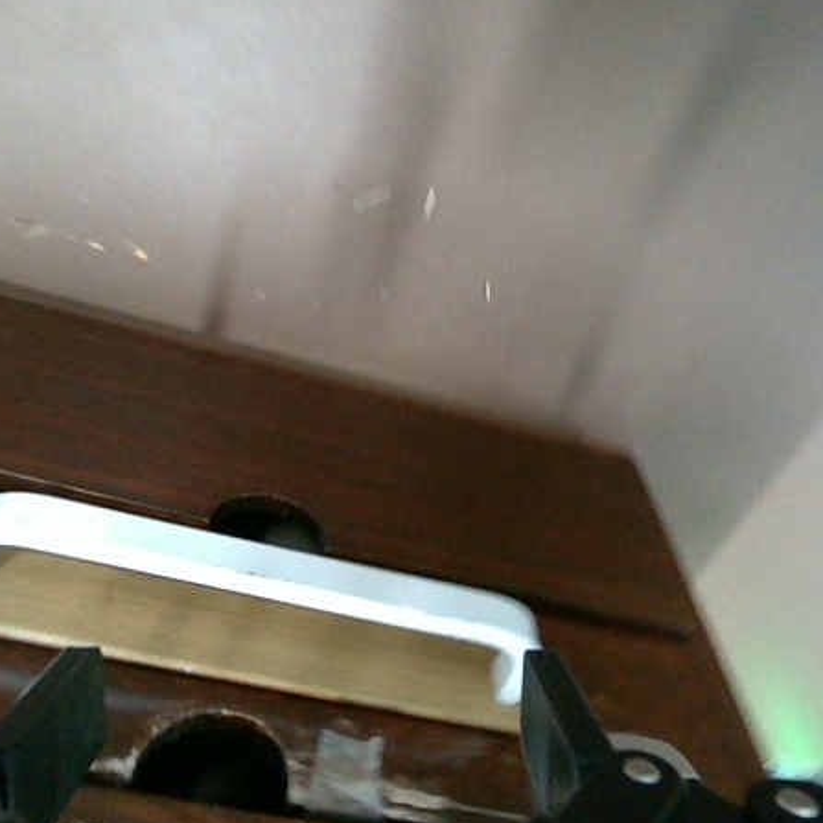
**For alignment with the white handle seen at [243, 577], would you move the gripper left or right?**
It's left for the white handle seen at [243, 577].

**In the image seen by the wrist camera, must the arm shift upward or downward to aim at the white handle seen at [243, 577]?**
Go up to aim at the white handle seen at [243, 577].

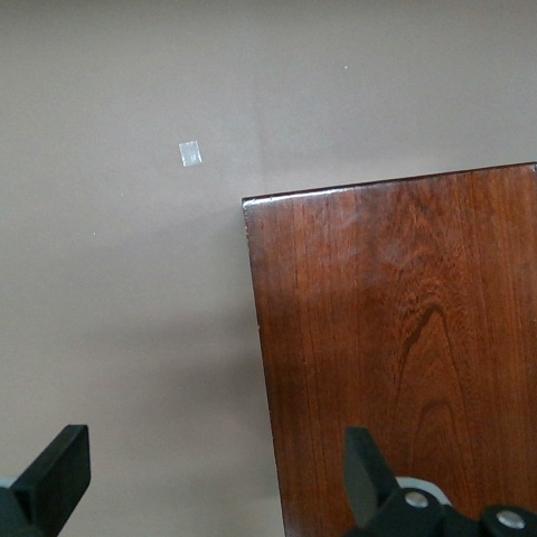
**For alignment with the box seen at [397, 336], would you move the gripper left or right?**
It's right for the box seen at [397, 336].

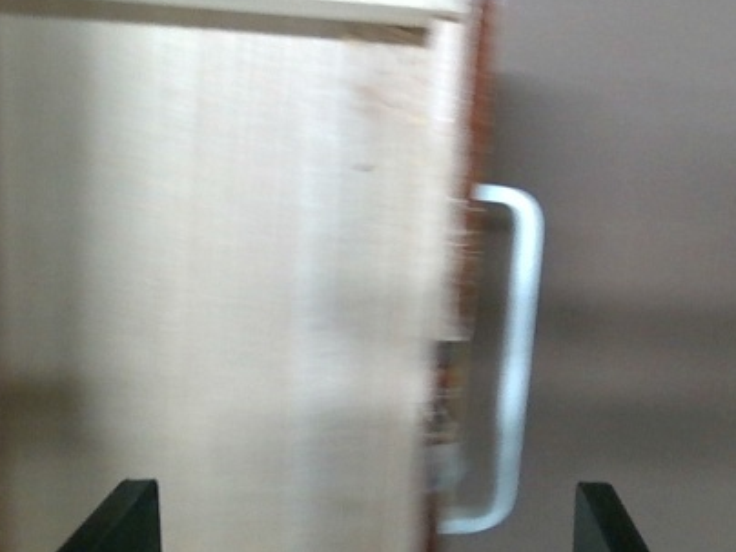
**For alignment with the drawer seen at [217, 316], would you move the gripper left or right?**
It's left for the drawer seen at [217, 316].

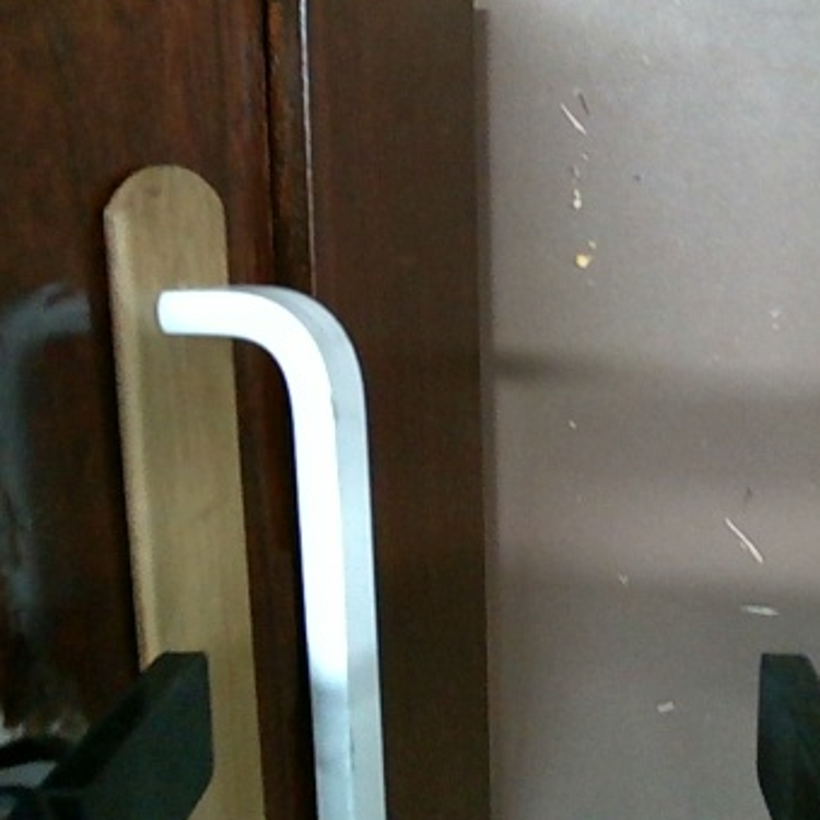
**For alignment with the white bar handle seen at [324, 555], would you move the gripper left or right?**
It's left for the white bar handle seen at [324, 555].

